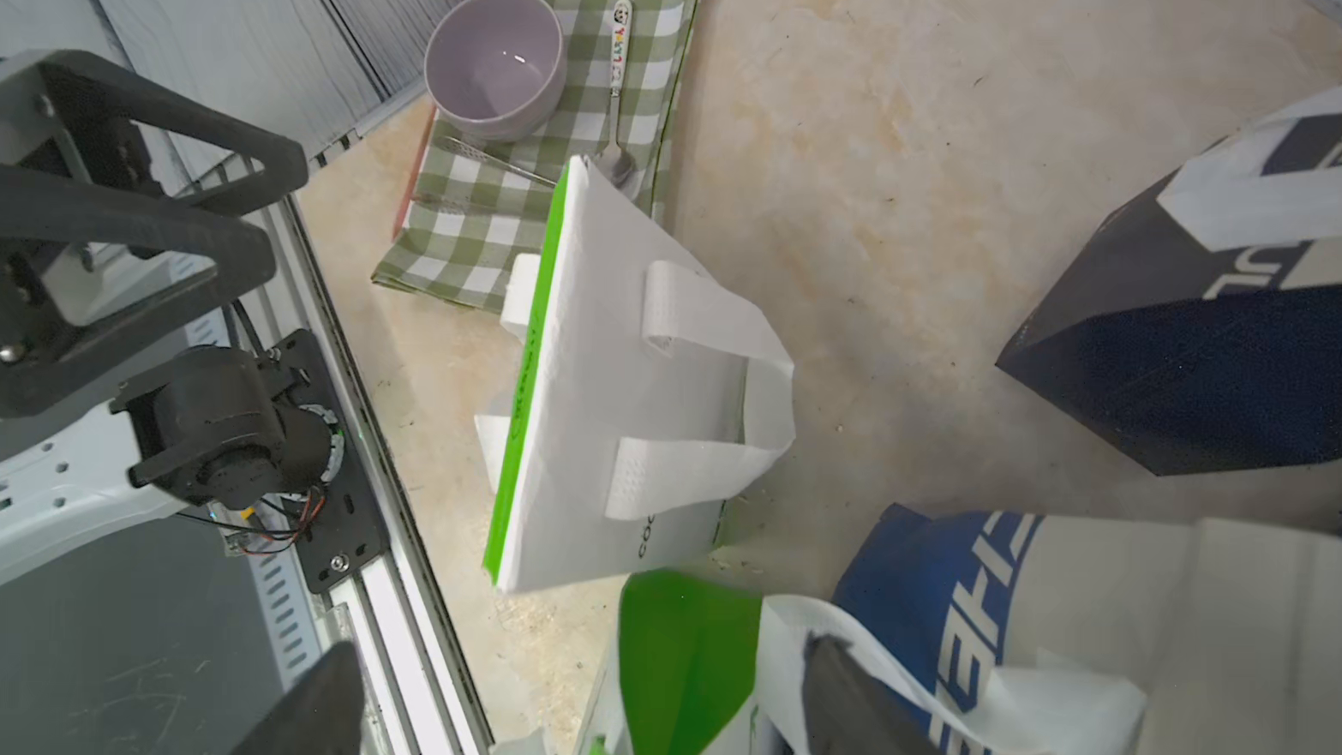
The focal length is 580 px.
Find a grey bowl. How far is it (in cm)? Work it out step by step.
Location: (491, 60)
Endpoints: (426, 85), (566, 50)
Apparent size = √((566 - 426)² + (85 - 50)²) = 144 px
True size ≈ 11.3 cm
Depth = focal length · true size / apparent size = 580 · 11.3 / 144 = 45.5 cm
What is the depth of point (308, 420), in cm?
43.7
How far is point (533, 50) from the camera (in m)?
0.469
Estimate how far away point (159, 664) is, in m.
0.462
